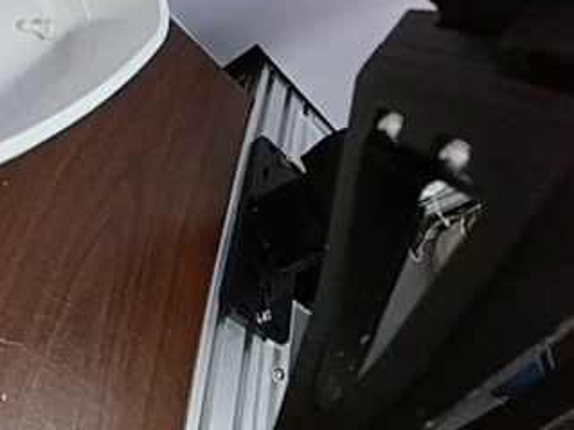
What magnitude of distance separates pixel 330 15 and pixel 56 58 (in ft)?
1.021

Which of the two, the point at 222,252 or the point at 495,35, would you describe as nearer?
the point at 495,35

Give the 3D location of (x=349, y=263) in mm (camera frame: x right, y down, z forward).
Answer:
(11, 8, 104)

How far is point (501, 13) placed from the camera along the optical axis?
0.258 ft

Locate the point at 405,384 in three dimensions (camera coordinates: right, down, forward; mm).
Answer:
(16, 23, 79)

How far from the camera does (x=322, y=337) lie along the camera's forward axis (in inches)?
4.03

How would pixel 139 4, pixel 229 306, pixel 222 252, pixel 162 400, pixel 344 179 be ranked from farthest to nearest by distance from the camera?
1. pixel 222 252
2. pixel 229 306
3. pixel 139 4
4. pixel 162 400
5. pixel 344 179

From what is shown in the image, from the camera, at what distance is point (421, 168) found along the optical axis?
0.343ft

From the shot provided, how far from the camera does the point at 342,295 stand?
103 mm

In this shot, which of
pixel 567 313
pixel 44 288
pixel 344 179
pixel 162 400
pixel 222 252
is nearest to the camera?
pixel 567 313

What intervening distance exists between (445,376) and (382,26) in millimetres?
590

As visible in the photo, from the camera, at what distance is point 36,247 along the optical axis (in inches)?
13.60

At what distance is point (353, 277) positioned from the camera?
0.104 m

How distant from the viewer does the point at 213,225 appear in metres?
0.485

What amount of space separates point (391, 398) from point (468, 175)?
3.3cm

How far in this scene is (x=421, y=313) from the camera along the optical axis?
0.257 ft

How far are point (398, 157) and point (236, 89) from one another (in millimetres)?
509

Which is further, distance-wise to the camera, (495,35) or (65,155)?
(65,155)

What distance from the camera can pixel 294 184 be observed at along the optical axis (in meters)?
0.484

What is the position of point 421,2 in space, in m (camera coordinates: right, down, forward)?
(0.137, -0.222, 0.593)

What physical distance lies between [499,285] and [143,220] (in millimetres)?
379
